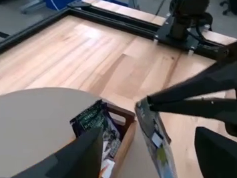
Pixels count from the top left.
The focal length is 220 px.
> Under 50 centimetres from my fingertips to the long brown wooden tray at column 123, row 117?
Yep.
